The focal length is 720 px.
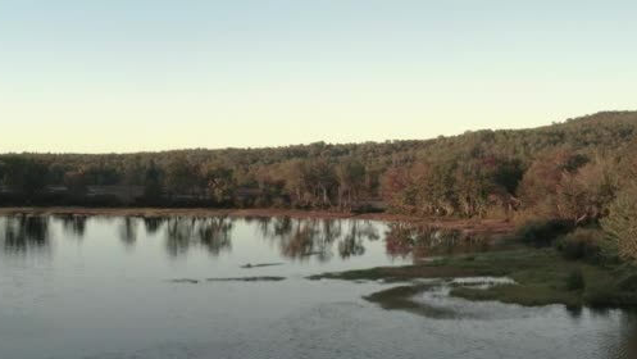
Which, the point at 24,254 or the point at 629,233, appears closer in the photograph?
the point at 629,233

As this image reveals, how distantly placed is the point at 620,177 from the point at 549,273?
22449mm

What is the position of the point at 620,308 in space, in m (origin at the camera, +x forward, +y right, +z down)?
(48.20, 20.46, 8.71)

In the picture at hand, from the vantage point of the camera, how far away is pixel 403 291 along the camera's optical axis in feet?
181

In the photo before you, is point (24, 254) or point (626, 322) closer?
point (626, 322)

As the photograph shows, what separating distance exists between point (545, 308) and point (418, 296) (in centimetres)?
919

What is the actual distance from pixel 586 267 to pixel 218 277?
32.6 metres

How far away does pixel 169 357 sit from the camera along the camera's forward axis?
3687 centimetres

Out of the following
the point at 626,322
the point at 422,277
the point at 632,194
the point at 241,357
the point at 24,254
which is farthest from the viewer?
the point at 24,254

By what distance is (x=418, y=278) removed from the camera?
202ft

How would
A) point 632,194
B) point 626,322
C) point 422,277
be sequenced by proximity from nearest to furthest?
1. point 626,322
2. point 632,194
3. point 422,277

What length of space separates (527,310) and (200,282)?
26644 millimetres

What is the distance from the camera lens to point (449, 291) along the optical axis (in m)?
55.2

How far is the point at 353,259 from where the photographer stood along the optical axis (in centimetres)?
7584

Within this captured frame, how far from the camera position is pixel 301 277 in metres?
62.8

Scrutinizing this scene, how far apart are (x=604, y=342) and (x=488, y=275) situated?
23.9 meters

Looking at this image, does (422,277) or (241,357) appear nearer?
(241,357)

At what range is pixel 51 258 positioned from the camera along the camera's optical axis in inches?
2903

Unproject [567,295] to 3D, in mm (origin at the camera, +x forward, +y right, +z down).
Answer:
(51777, 18040, 8418)

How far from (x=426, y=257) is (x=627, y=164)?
989 inches

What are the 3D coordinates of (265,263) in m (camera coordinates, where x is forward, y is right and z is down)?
(71.99, -5.26, 8.41)

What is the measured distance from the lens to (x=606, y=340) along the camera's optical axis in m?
40.4

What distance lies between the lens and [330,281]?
199 feet
